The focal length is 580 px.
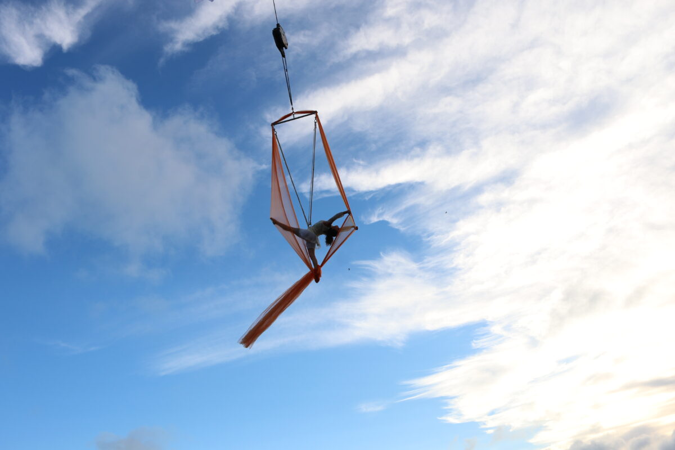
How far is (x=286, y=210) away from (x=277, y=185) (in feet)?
1.67

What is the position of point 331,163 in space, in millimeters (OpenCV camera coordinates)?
(-106, -1109, 10398)

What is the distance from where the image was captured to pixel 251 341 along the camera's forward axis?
9516 mm

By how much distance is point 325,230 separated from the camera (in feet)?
33.7

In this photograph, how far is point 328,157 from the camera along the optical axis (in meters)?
10.5

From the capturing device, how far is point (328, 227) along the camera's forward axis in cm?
1025

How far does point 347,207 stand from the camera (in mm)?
10289

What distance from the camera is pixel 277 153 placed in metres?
10.4

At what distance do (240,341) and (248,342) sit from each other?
134mm

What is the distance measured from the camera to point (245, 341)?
372 inches

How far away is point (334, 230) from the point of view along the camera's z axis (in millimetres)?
10219

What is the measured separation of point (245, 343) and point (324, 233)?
236 centimetres

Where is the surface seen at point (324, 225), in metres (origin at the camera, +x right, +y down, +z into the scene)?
(-0.22, 0.01, 10.25)

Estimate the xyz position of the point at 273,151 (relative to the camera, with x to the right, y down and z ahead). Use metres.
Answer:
(-1.14, -1.33, 10.35)

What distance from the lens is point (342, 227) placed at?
400 inches
